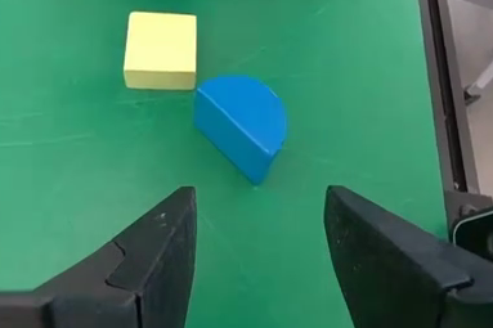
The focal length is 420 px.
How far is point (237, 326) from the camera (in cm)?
14.7
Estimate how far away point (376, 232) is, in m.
0.077
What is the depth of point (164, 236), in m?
0.076
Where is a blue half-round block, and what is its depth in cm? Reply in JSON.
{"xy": [241, 126], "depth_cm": 14.9}
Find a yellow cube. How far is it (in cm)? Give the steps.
Pixel: (160, 49)
Opposite edges: (160, 13), (160, 89)
Apparent size = 89 − 13 = 76 px
True size ≈ 3.5 cm
Depth = focal length × true size ÷ apparent size = 420 × 3.5 ÷ 76 = 19.3 cm
